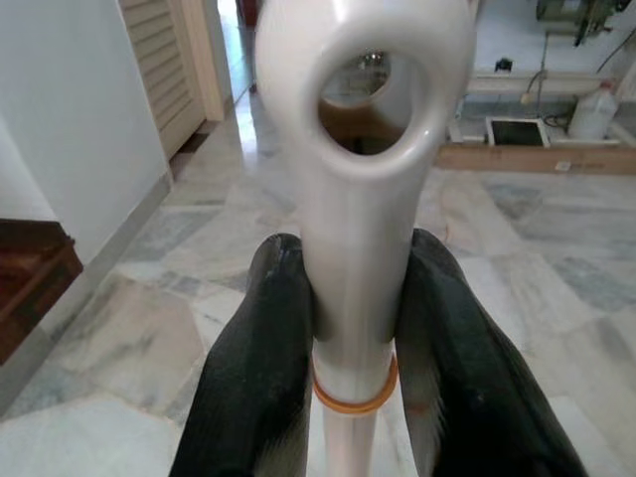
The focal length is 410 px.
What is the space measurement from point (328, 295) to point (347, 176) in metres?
0.028

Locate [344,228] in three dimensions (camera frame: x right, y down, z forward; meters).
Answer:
(0.004, -0.002, 0.068)

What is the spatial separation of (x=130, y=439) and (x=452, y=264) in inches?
36.90

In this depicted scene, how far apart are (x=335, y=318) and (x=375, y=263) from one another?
0.018 m

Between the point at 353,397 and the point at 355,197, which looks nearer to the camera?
the point at 355,197

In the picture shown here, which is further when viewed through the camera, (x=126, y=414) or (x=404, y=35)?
(x=126, y=414)

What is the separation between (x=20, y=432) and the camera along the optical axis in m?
0.841

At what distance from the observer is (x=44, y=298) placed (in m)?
0.966

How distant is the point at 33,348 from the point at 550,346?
121.0 cm

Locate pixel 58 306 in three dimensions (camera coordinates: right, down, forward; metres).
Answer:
(-0.657, 0.172, 1.009)

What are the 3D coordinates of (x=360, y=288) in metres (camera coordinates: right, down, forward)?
(0.007, 0.010, 0.078)

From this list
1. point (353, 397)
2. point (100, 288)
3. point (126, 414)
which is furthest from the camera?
point (100, 288)

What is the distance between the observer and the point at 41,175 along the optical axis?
952mm

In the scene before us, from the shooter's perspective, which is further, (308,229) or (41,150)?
(41,150)

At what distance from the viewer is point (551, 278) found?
1.138m

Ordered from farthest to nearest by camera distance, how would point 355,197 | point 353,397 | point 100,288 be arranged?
point 100,288, point 353,397, point 355,197

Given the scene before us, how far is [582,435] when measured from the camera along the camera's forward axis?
81.0 cm

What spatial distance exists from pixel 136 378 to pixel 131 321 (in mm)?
185

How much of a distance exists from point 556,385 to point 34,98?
1.337 metres

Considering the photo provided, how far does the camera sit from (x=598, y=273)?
114.7cm

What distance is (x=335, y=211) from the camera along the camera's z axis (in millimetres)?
66

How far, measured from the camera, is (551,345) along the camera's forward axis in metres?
0.963

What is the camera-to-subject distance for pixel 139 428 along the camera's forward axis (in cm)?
83.7
